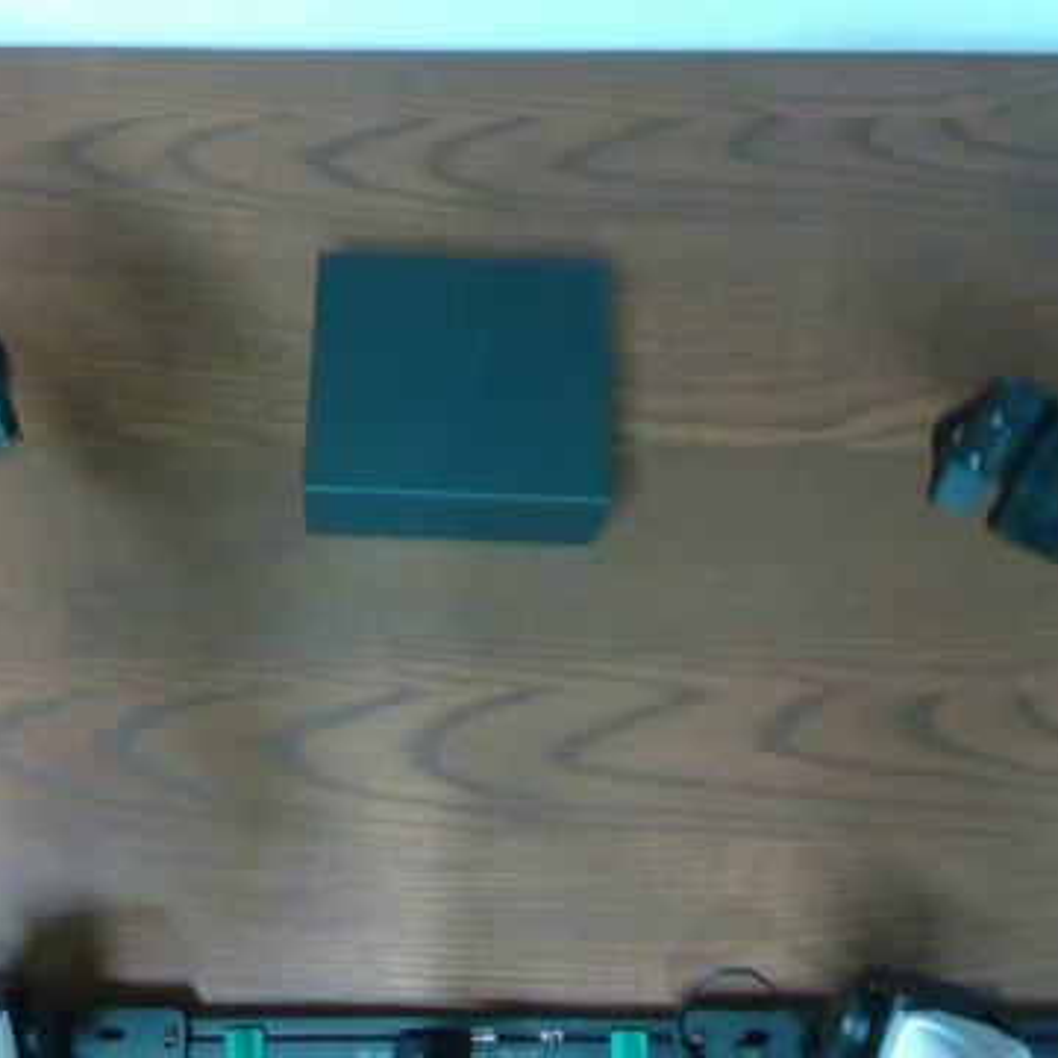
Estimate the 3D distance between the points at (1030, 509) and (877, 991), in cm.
27.3
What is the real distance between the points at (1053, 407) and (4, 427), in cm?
47.9
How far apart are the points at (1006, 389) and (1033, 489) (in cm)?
4.8
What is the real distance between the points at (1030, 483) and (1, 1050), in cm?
55.9
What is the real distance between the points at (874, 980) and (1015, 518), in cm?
26.9
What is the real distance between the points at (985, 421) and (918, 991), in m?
0.296
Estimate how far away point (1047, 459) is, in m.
0.606
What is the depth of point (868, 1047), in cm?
69.7
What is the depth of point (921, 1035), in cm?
64.8
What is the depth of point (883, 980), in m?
0.704
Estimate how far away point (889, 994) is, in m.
0.690
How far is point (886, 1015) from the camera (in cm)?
68.5
